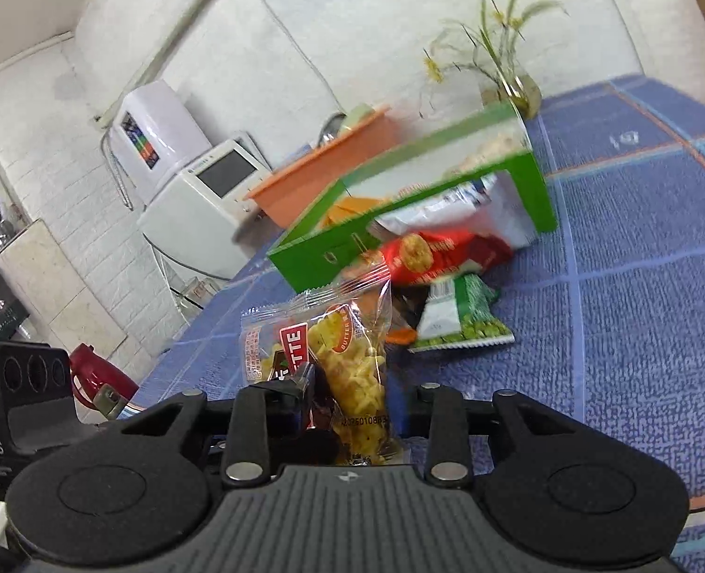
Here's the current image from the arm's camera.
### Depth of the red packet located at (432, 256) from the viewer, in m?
0.204 meters

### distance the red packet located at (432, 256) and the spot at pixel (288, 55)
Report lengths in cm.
72.9 centimeters

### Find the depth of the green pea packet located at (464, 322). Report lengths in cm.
18.2 centimeters

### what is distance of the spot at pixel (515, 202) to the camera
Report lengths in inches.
8.0 inches

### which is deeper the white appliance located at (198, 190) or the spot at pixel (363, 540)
the white appliance located at (198, 190)

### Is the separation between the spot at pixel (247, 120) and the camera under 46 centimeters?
no

